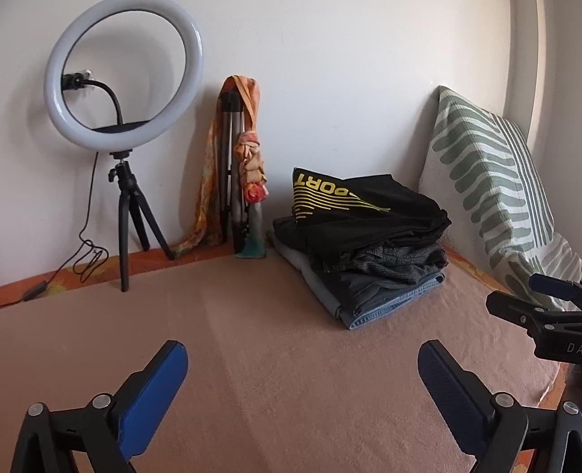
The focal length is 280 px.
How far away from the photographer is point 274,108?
49.5 centimetres

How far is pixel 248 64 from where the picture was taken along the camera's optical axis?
434 mm

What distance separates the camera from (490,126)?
639 mm

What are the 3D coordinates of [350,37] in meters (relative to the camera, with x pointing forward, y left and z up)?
(0.470, -0.119, 0.435)

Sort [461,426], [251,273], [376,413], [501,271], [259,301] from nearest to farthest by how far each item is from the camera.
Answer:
[461,426]
[376,413]
[259,301]
[251,273]
[501,271]

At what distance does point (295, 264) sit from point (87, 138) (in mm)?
395

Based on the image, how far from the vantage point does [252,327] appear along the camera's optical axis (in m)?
0.349

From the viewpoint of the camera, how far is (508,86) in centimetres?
73.6

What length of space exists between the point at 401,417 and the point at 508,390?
0.184m

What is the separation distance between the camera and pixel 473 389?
0.059 meters

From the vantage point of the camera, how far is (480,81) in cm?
66.6

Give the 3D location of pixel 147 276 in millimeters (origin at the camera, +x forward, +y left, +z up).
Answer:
(430, 252, -64)

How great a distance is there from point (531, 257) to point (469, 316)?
51.7 cm

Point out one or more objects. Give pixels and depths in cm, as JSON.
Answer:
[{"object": "black garment", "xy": [367, 211], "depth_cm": 43.3}]

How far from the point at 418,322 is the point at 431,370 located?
0.332 meters

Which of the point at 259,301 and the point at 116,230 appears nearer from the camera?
the point at 259,301

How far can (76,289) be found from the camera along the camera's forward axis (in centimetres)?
38.2

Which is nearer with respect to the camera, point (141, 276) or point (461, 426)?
point (461, 426)
